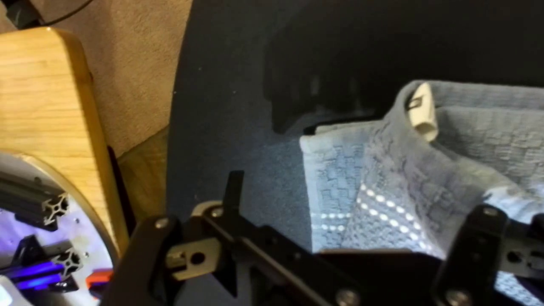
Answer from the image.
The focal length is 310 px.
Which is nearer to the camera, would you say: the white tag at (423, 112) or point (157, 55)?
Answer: the white tag at (423, 112)
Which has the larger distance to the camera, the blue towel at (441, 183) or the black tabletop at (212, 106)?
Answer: the black tabletop
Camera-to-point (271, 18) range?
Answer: 17.9 cm
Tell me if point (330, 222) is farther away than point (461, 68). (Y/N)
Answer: Y
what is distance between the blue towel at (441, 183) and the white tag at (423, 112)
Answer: 3.2 cm
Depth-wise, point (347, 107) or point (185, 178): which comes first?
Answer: point (347, 107)
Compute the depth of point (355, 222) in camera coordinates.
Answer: 18.6 cm
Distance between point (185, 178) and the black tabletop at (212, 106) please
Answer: 6.2 cm
